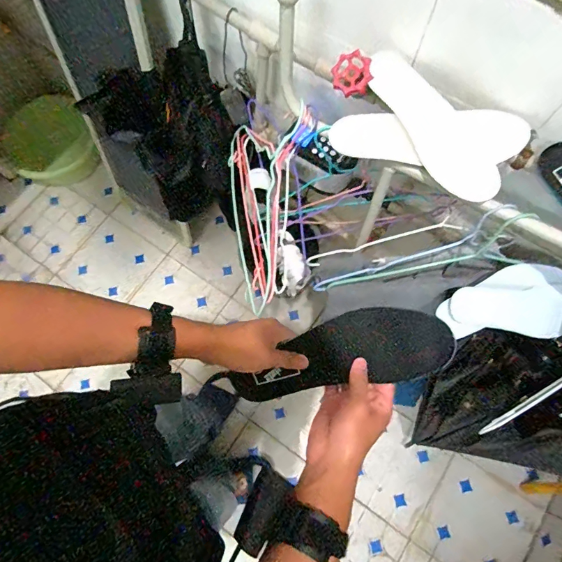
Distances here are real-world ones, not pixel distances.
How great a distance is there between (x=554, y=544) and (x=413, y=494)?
0.374 m

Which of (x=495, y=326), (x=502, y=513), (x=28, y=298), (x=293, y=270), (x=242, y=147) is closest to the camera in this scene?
(x=28, y=298)

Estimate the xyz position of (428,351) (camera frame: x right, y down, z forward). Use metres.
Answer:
(0.162, 0.077, 0.424)

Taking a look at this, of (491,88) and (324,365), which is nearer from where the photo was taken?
(324,365)

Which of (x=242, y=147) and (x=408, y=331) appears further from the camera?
(x=242, y=147)

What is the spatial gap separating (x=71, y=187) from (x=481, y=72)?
4.894 ft

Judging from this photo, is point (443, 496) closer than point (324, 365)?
No

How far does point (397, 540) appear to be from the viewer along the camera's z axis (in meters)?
1.138

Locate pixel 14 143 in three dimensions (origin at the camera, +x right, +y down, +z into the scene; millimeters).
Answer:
(-962, -498, 1401)

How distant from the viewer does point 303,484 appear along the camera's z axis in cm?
38.8

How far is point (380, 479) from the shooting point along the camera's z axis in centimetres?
120.8

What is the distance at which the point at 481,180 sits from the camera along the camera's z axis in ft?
1.706

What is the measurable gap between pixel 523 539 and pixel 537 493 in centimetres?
13.4

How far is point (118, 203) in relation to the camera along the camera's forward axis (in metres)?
1.492

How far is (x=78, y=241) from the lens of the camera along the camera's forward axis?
4.771 ft

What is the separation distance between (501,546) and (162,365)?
1.259m

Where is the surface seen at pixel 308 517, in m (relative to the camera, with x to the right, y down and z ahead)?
(0.026, 0.226, 0.371)

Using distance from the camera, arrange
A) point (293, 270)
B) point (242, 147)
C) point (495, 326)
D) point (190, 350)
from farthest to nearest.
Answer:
point (242, 147) > point (293, 270) > point (495, 326) > point (190, 350)

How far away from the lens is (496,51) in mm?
478

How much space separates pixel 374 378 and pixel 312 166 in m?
0.473

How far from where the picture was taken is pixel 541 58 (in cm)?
45.3

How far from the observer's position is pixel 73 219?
1472 millimetres

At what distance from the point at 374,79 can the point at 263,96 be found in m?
0.280
